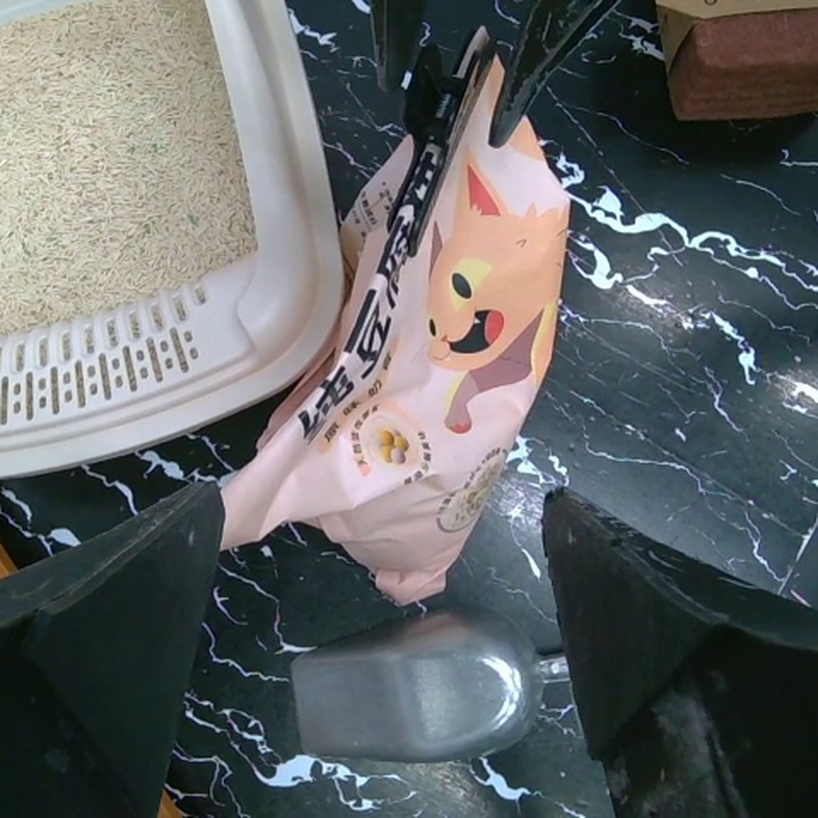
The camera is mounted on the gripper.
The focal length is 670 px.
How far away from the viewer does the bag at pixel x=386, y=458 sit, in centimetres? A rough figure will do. 27
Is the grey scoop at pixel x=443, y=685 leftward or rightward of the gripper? right
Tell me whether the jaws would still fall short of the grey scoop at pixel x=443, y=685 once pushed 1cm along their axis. Yes.
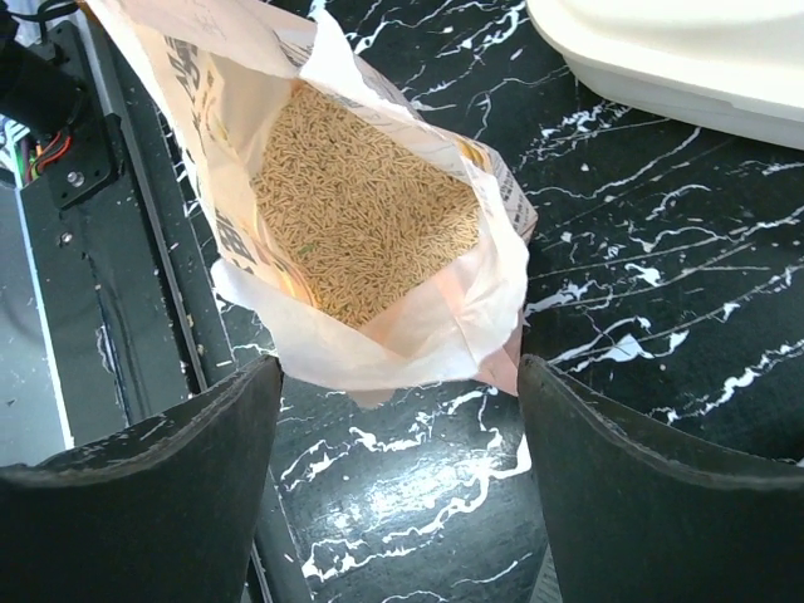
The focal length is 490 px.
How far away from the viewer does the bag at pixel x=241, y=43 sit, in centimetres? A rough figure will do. 13
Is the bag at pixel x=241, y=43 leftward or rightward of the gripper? left
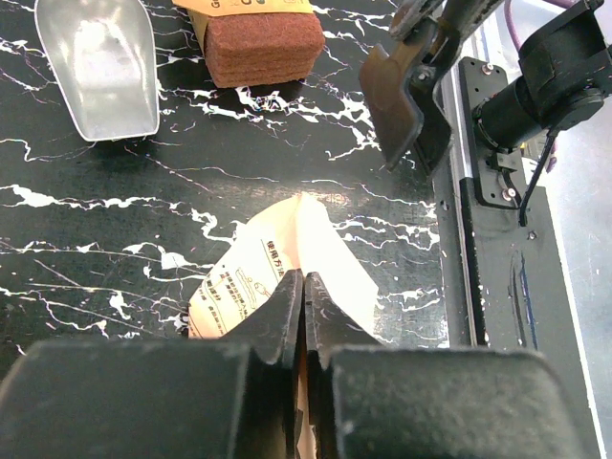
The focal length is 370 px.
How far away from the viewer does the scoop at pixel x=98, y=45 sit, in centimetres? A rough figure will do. 32
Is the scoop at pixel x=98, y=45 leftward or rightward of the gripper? left
